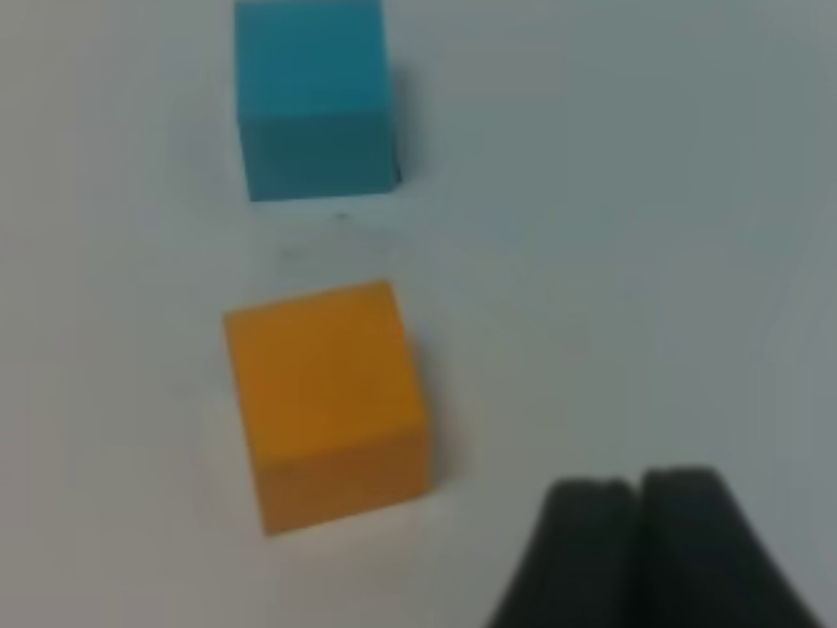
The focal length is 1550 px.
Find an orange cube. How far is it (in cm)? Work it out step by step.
Pixel: (330, 404)
Opposite edges: (311, 296), (355, 514)
Apparent span = √((355 - 311)² + (514 - 296)²) = 222 px
Physical span ≈ 5.4 cm
Distance from the camera = focal length × physical span / apparent span = 1550 × 5.4 / 222 = 37.7 cm
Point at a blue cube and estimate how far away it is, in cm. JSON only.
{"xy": [315, 95], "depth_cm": 41.2}
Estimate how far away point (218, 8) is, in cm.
48.2
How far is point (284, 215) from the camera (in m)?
0.437
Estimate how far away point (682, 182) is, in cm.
45.6
